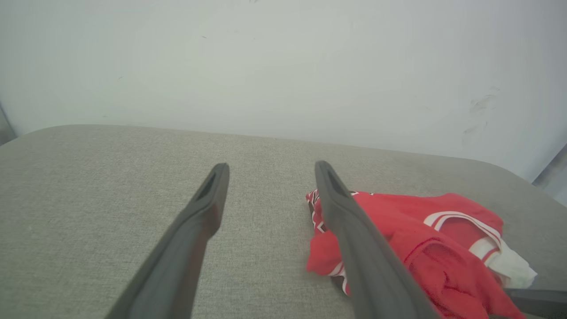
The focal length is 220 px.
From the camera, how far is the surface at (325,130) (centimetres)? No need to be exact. Approximately 66cm.
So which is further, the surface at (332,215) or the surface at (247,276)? The surface at (247,276).
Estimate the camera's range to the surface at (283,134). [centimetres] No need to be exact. Approximately 65cm.
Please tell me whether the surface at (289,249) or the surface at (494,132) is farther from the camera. The surface at (494,132).
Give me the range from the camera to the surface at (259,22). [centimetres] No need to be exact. Approximately 50cm.
